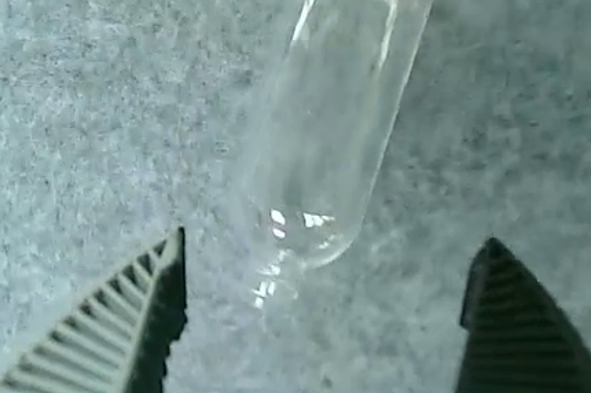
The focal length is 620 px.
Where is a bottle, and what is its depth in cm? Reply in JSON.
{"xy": [329, 100], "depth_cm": 22.1}
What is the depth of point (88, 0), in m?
0.248
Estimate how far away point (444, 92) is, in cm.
21.2
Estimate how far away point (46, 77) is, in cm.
25.0
